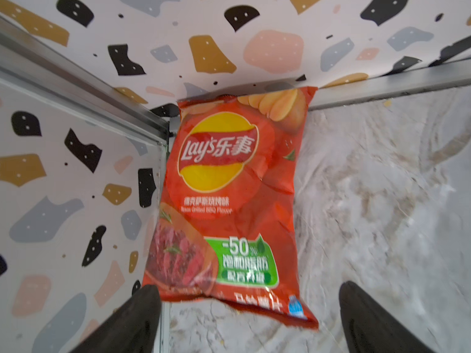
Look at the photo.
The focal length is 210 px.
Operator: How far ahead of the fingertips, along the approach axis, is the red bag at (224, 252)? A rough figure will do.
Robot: The along-axis distance from the fingertips to the red bag at (224, 252) works out to 6 centimeters.
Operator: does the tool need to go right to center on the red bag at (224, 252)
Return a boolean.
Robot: False
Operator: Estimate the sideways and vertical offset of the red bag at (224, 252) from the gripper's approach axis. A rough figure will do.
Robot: The alignment correction needed for the red bag at (224, 252) in the gripper's own frame is 2 centimeters left and 4 centimeters down.
